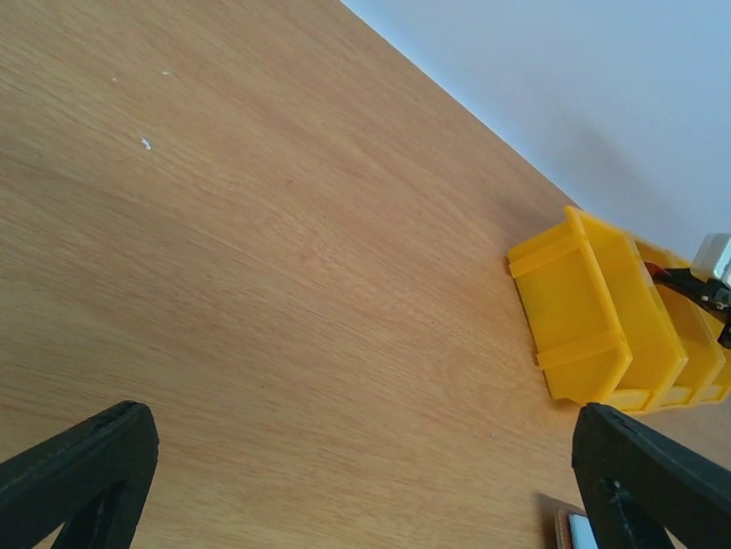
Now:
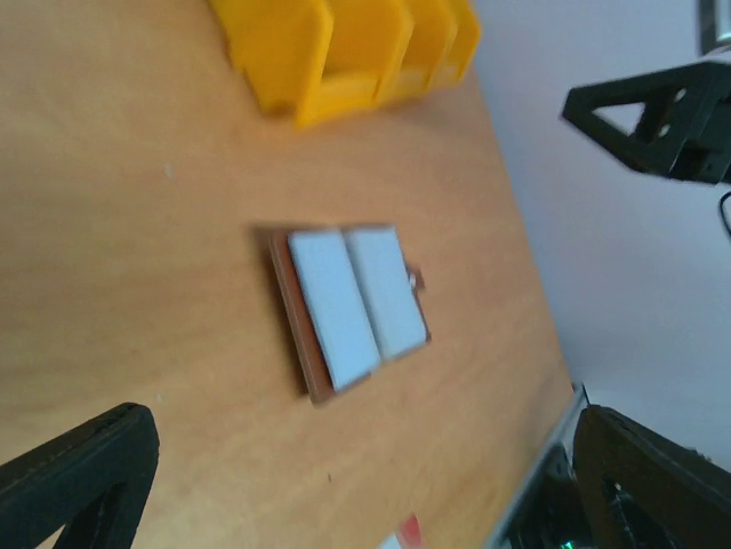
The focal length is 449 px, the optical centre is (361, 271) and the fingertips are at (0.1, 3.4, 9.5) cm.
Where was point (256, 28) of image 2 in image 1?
[564, 346]
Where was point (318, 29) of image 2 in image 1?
[619, 360]
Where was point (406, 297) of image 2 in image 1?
out of view
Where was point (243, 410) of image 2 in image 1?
out of view
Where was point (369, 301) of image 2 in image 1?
out of view
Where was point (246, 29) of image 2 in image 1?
[554, 344]
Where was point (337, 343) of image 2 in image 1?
out of view
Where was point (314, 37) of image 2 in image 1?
[615, 364]
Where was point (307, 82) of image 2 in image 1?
[601, 392]
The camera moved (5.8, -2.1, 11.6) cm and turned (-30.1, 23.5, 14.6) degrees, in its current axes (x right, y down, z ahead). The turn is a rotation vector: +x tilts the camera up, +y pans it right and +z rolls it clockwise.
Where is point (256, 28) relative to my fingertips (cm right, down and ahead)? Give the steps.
Same point in image 1: (564, 346)
Lens distortion: small
Corrected for the turn = (564, 346) rotated by (30.1, -23.5, -14.6) degrees = (354, 75)
Parallax in x = 354 - 256 = 98 px
Pixels from centre = 354 - 361 = -7 px
Depth = (focal length × move right - pixels from centre × move ahead) / parallax = (449 × 5.8 - (-7) × 11.6) / 98 = (2604.2 - (-81.2)) / 98 = 2685.4 / 98 = 27.4 cm
Right of the camera ≈ -6.5 cm
Down from the camera ≈ -15.0 cm
From the fingertips = (right, down, depth) - fingertips = (-6.5, -15.0, 27.4) - (0.1, 3.4, 9.5) = (-6.6, -18.4, 17.9) cm
Is that point where the fingertips would close? no
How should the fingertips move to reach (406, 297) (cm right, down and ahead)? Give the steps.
Same point in image 1: out of view, so can't triangulate
Depth ≈ 35.3 cm
Right of the camera = (x - centre x) × depth / focal length = (406 - 361) × 35.3 / 449 = 3.5 cm
Down from the camera = (y - centre y) × depth / focal length = (297 - 271) × 35.3 / 449 = 2.0 cm
From the fingertips = (right, down, depth) - fingertips = (3.5, 2.0, 35.3) - (0.1, 3.4, 9.5) = (3.4, -1.4, 25.8) cm
Is that point where the fingertips would close? no
